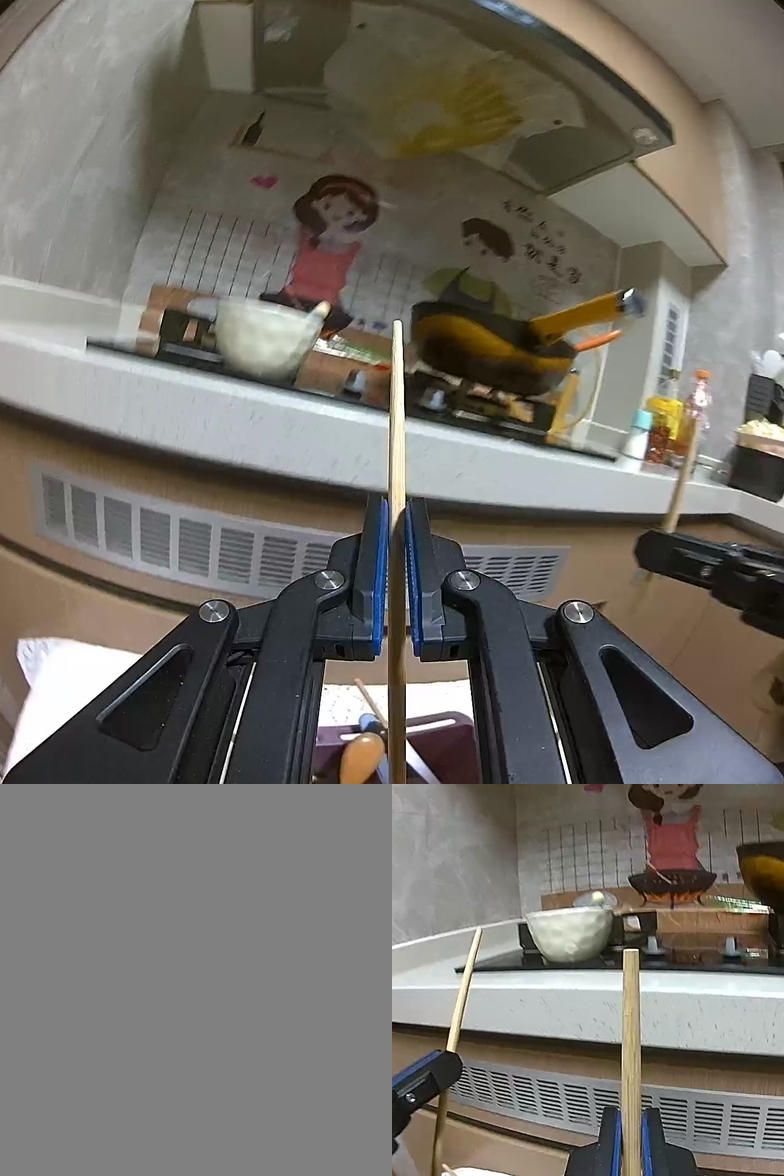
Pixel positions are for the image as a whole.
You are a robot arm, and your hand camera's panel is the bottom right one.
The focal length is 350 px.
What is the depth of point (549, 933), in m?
0.410
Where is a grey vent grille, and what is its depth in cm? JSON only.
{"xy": [745, 1123], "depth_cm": 33.7}
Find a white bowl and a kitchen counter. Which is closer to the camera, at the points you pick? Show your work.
White bowl: pixel (570, 933), depth ~ 41.0 cm
Kitchen counter: pixel (688, 1004), depth ~ 28.9 cm
Compare the depths: 28.9 < 41.0
Answer: kitchen counter
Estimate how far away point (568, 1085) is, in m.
0.392
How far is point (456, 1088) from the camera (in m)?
0.468
